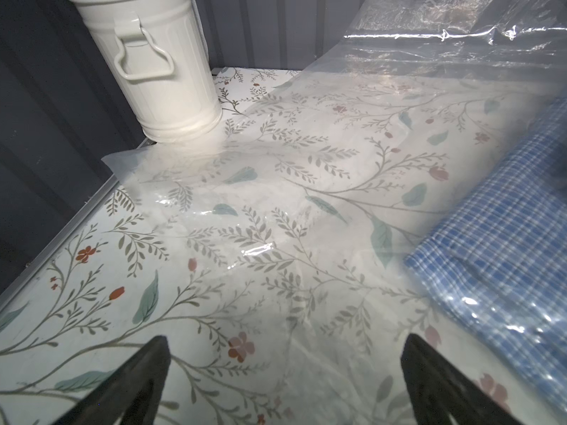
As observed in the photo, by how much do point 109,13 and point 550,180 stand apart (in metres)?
0.314

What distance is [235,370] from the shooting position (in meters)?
0.131

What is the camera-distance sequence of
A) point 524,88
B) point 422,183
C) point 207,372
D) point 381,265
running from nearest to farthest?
point 207,372
point 381,265
point 422,183
point 524,88

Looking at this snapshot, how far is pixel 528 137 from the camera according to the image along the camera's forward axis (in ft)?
0.557

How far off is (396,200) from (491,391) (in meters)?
0.118

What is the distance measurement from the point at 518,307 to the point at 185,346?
0.182m

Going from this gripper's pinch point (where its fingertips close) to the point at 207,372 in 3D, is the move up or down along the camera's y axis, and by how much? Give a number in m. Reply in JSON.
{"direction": "down", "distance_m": 0.032}

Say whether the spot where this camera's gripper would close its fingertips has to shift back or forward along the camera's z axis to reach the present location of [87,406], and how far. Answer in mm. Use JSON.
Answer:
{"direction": "back", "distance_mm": 33}

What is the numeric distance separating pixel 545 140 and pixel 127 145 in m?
0.413

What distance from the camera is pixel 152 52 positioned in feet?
0.633

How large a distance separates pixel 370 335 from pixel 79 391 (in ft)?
0.534

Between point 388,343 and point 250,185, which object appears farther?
point 250,185

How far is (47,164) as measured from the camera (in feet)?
0.755

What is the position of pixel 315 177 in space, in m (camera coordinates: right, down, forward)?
(0.029, -0.029, 0.212)

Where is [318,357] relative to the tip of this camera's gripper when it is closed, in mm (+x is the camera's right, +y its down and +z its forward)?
(19, 25, 36)

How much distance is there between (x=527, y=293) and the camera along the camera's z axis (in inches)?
4.72

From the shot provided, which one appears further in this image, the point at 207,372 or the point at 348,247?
the point at 348,247

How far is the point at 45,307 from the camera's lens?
0.159 m

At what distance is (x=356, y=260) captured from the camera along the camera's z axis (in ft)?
0.535

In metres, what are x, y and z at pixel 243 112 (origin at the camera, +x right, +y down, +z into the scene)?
(-0.047, -0.111, 0.284)

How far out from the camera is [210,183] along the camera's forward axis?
21.7 cm

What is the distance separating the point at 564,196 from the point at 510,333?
3.36 inches

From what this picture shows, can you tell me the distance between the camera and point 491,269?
0.420ft

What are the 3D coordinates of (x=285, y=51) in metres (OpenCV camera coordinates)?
(0.003, -0.236, 0.369)

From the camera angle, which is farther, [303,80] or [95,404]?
[303,80]

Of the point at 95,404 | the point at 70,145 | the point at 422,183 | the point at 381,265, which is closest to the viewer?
the point at 95,404

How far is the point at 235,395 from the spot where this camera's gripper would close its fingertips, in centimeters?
5.5
